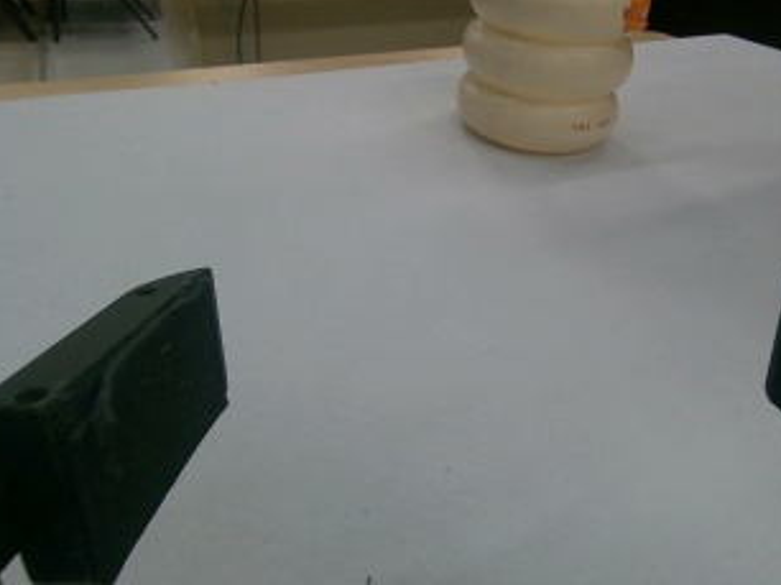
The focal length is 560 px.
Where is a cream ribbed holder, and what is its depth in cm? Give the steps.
Position in the image: (547, 47)
Edge pixels: (469, 58), (632, 64)
Apparent size = √((632 − 469)² + (64 − 58)²) = 163 px
Physical size ≈ 9.4 cm
Distance = focal length × physical size ÷ apparent size = 560 × 9.4 ÷ 163 = 32.3 cm
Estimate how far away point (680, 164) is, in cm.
34.6
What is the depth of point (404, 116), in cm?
37.3
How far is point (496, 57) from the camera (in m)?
0.312
